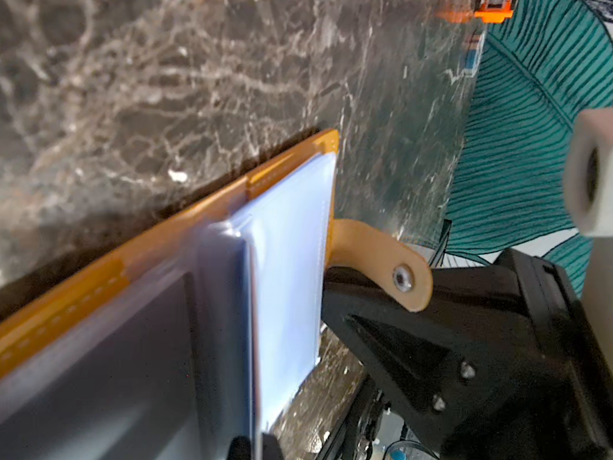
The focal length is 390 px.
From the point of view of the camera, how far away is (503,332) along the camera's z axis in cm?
15.2

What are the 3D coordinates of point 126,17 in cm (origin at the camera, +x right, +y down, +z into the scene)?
(-3.2, -3.5, 6.7)

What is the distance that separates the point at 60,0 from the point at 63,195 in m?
0.029

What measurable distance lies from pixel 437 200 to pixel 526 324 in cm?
33.0

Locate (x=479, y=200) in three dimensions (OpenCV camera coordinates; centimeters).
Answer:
(24.9, -4.2, 62.8)

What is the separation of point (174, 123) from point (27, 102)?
0.031 metres

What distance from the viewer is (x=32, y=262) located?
0.061m

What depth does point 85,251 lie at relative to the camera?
0.070 m

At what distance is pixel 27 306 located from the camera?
61mm

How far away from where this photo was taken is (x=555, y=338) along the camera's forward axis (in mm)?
159

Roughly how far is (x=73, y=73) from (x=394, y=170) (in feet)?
0.739

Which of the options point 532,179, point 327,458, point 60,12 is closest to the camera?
point 60,12

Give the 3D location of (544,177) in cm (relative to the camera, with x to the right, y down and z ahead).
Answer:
(31.2, -6.7, 58.2)

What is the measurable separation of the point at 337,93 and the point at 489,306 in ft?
0.334

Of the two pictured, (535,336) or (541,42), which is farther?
(541,42)

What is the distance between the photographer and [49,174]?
0.060 meters

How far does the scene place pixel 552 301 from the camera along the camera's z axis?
0.582 ft

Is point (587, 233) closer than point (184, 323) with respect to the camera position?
No

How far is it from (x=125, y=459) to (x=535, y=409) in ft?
0.461

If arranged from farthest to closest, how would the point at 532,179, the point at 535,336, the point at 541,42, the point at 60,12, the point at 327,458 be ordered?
the point at 532,179, the point at 541,42, the point at 327,458, the point at 535,336, the point at 60,12

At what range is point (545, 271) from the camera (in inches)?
7.76

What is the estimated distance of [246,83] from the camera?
0.337 feet
